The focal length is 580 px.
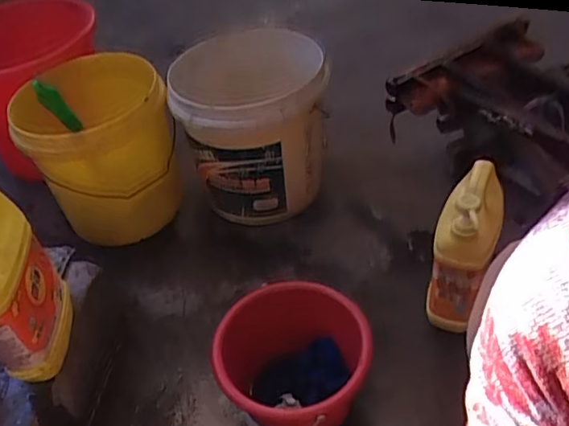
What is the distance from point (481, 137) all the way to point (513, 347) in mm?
845

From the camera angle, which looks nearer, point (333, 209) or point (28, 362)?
point (28, 362)

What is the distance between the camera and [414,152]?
1.13 metres

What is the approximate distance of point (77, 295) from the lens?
2.699 feet

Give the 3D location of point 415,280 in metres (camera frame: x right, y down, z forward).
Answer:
(0.212, 0.110, 0.961)

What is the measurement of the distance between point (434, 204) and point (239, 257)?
42.8 centimetres

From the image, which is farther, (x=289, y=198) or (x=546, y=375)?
(x=289, y=198)

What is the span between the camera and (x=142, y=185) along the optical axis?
102.9 cm

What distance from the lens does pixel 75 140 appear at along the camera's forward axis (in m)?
0.91

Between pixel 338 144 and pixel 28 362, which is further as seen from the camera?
pixel 338 144

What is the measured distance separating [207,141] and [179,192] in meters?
0.11

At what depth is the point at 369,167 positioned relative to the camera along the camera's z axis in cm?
108.7

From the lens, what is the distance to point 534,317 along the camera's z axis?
0.824 feet

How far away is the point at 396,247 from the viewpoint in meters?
1.03

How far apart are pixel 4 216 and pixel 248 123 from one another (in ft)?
1.36

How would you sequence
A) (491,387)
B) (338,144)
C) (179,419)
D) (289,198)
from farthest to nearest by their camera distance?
(338,144) → (289,198) → (179,419) → (491,387)

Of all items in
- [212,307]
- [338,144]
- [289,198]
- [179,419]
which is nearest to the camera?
[179,419]

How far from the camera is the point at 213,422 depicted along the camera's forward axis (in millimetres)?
800

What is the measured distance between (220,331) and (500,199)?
1.343 feet

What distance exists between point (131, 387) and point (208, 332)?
150 millimetres

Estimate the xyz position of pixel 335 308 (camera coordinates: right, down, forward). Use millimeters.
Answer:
(66, 124, 766)

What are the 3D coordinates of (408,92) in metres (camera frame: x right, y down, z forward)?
(0.215, -0.211, 1.031)

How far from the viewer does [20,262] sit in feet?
2.20
